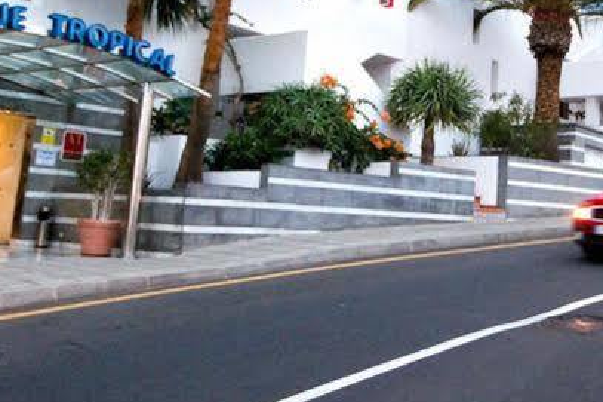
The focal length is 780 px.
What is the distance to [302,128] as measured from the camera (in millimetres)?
16329

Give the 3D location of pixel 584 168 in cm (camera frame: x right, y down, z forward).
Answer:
(834, -99, 2280)

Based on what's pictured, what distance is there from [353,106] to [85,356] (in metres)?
12.1

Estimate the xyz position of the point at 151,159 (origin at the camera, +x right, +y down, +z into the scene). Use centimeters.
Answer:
(-332, -96, 1759)

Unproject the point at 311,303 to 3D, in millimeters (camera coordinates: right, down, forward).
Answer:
(128, 1157, 9130)

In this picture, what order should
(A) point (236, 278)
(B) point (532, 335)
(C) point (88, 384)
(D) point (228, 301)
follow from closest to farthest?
1. (C) point (88, 384)
2. (B) point (532, 335)
3. (D) point (228, 301)
4. (A) point (236, 278)

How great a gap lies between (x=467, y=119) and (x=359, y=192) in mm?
6011

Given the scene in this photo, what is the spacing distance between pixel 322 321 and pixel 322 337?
668 millimetres

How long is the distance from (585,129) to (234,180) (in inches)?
641

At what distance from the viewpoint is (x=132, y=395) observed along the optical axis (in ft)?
19.2

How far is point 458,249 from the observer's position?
1429cm

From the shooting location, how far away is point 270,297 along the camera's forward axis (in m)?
9.54

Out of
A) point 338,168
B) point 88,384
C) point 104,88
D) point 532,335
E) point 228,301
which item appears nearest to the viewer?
point 88,384

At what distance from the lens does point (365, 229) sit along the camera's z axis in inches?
655

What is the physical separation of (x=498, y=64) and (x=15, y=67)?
63.9ft

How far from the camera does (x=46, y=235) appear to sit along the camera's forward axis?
16686 mm

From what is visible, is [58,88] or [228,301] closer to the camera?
[228,301]

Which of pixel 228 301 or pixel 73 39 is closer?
pixel 228 301

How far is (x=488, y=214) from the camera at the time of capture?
796 inches

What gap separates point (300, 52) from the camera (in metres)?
18.9

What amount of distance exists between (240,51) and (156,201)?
7235 millimetres

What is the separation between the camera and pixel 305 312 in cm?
863

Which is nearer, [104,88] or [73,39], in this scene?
[73,39]
